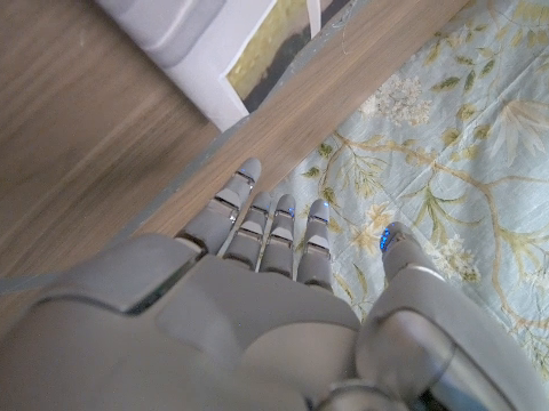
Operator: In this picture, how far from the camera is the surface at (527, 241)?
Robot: From the lens, the surface at (527, 241) is about 40.6 cm away.
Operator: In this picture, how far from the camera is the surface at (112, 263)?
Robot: From the lens, the surface at (112, 263) is about 6.6 cm away.
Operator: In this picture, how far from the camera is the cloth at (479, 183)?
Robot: From the lens, the cloth at (479, 183) is about 43.5 cm away.
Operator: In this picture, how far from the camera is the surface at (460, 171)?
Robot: From the lens, the surface at (460, 171) is about 44.8 cm away.
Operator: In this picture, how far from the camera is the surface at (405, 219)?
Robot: From the lens, the surface at (405, 219) is about 47.2 cm away.
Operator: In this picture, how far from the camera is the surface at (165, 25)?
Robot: From the lens, the surface at (165, 25) is about 12.2 cm away.
